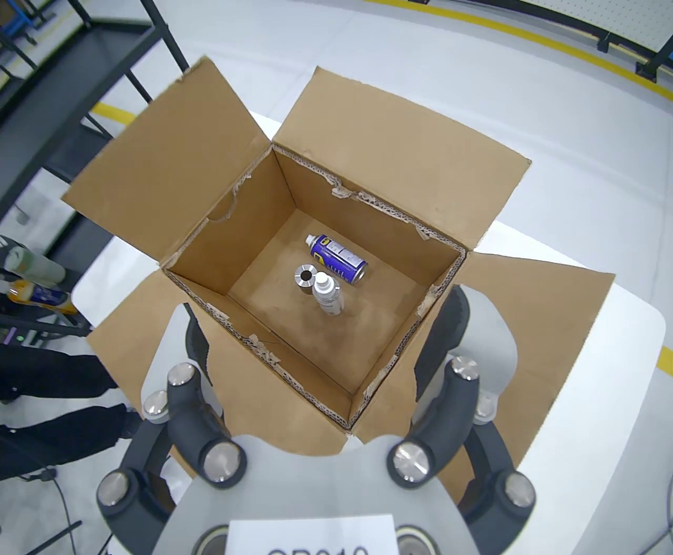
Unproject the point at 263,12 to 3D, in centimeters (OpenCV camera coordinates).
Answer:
(-49.8, -197.8, 177.4)

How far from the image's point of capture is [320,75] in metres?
0.35

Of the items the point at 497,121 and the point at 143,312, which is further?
the point at 497,121

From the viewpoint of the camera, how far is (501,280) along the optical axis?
0.24 m

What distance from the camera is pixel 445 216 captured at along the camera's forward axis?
0.29 metres

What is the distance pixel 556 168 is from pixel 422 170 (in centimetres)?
134.1

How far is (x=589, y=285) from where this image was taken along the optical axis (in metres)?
0.19

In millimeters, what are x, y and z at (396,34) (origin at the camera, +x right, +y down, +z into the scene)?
(437, -1562, 1553)

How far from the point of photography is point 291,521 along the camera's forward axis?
0.05 meters

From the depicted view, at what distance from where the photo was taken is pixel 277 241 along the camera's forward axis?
0.49m

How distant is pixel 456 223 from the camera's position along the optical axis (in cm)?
28.5

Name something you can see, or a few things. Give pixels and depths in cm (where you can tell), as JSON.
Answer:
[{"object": "table", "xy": [621, 335]}, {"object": "spray bottle", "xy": [327, 295], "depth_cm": 33.3}, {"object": "steel cylinder", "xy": [306, 276], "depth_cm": 41.5}, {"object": "can", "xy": [336, 259], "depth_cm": 41.2}, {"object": "box", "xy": [368, 174], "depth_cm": 31.6}]

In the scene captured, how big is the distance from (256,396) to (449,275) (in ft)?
0.78

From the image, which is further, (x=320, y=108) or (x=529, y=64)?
(x=529, y=64)

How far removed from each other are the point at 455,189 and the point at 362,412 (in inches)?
10.31

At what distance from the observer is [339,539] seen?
0.05 meters

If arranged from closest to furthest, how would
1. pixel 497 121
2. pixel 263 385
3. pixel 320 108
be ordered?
pixel 263 385 < pixel 320 108 < pixel 497 121

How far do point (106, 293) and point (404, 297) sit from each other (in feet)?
1.90
